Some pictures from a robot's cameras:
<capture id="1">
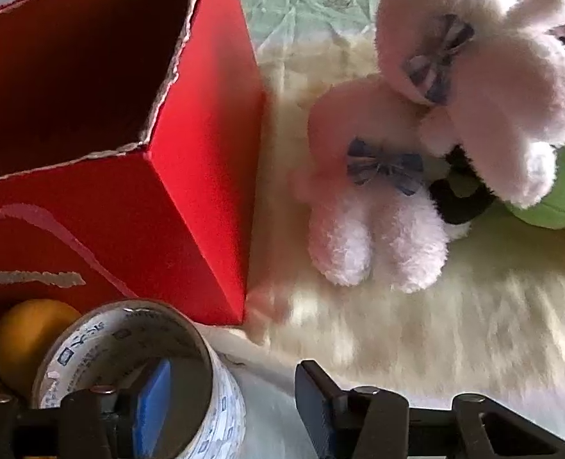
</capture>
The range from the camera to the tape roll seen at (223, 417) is 18 centimetres.
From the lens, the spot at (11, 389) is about 21 centimetres away.
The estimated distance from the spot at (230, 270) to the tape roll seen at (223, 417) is 8 centimetres.
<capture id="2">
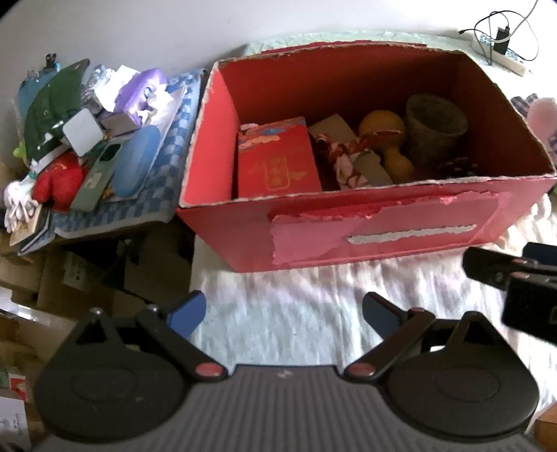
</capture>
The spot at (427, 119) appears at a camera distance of 29 centimetres.
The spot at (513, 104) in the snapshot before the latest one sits 16 centimetres from the camera.
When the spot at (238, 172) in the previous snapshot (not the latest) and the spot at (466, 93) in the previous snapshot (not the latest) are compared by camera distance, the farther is the spot at (238, 172) in the previous snapshot (not the latest).
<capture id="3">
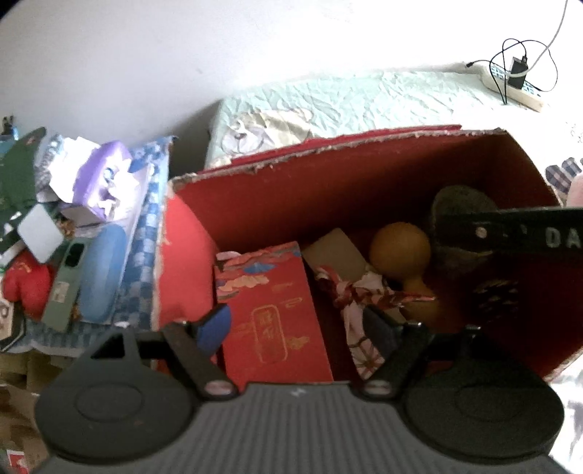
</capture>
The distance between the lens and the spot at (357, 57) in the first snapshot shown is 37 centimetres.
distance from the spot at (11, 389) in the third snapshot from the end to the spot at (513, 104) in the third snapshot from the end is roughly 27 centimetres
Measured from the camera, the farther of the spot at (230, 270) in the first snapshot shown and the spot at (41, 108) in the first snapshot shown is the spot at (41, 108) in the first snapshot shown.
